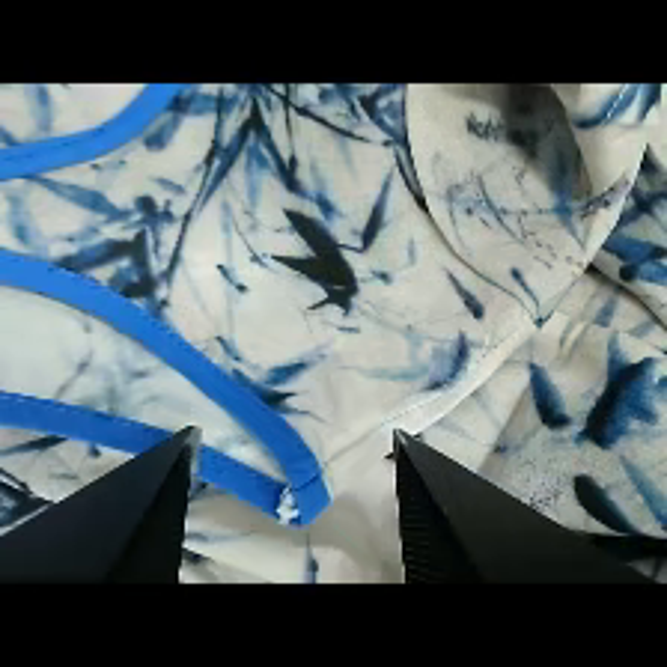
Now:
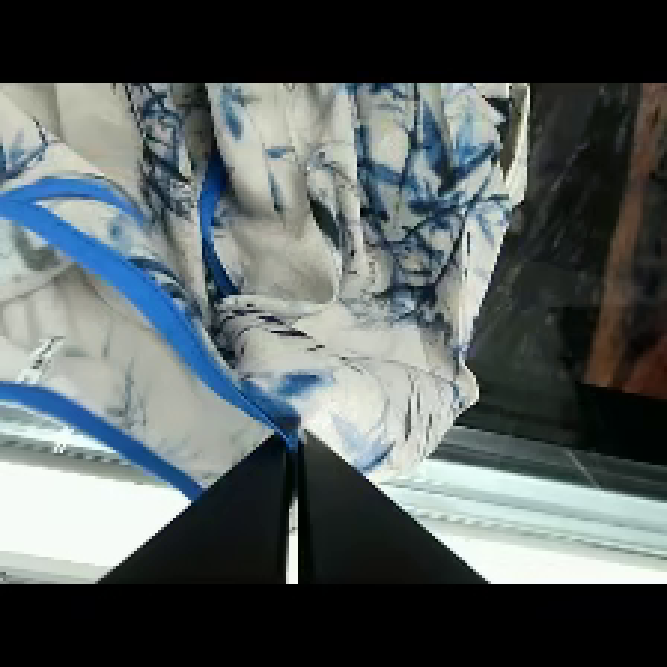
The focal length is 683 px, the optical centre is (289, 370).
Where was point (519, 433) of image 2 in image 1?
out of view
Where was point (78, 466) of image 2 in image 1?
out of view
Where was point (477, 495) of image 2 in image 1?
out of view
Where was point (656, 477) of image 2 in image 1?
out of view
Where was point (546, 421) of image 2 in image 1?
out of view
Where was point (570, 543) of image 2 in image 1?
out of view
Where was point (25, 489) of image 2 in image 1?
out of view
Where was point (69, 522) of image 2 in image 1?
out of view
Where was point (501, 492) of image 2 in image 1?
out of view
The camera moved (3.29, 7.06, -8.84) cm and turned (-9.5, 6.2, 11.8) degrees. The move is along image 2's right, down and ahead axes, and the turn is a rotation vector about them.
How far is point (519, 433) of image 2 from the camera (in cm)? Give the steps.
In image 1: out of view, so can't triangulate
Depth by eye ≈ 51.5 cm
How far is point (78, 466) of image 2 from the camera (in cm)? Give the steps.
In image 1: out of view, so can't triangulate
Depth by eye ≈ 48.8 cm
